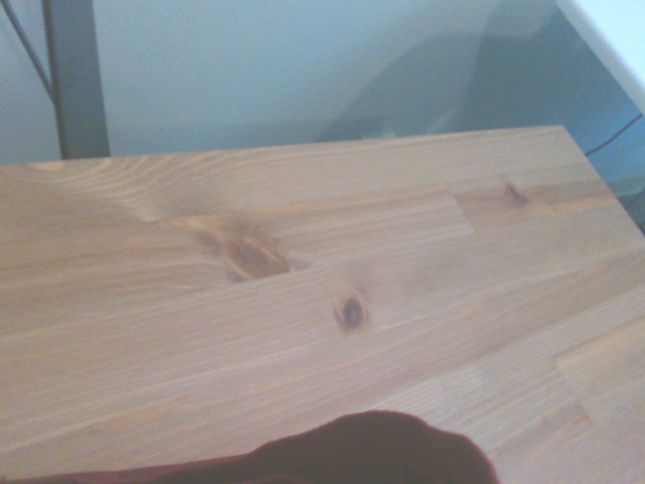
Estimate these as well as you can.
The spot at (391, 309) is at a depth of 35 cm.
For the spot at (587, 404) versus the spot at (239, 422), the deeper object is the spot at (587, 404).
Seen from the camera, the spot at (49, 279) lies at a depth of 27 cm.
